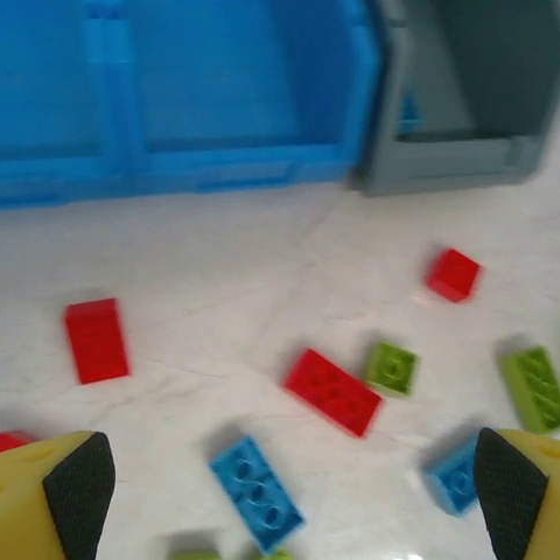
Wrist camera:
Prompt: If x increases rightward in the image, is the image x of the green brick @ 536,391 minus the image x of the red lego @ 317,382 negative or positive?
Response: positive

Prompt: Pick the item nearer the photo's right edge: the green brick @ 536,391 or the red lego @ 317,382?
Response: the green brick

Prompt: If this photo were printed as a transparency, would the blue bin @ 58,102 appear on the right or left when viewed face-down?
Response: right

